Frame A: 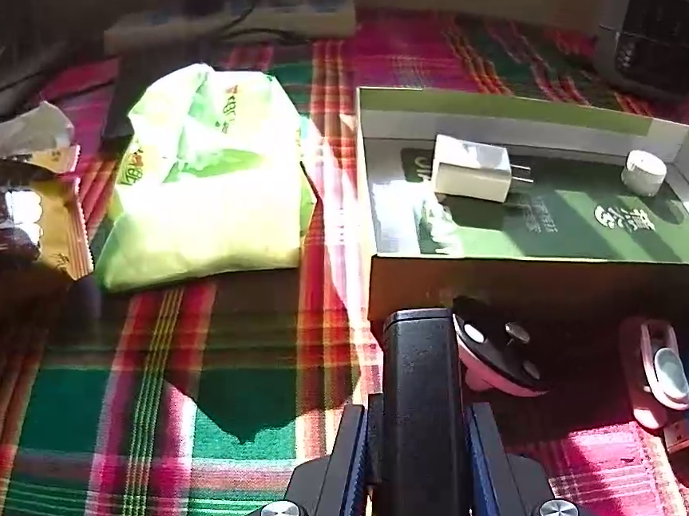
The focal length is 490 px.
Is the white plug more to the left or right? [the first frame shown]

right

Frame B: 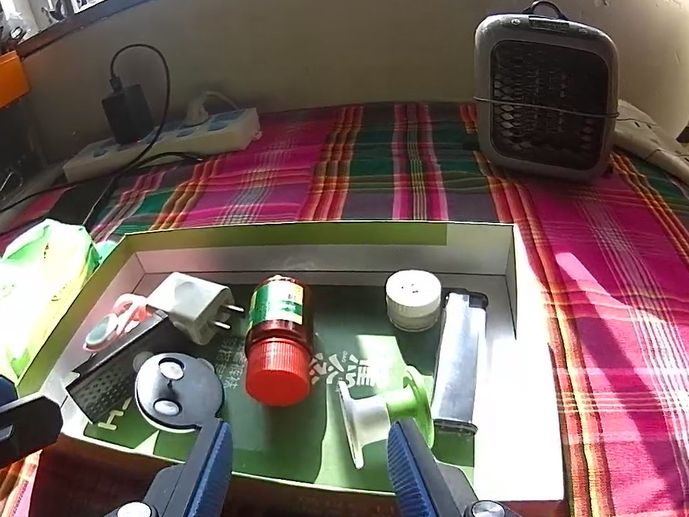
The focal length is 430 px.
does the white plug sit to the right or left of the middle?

left

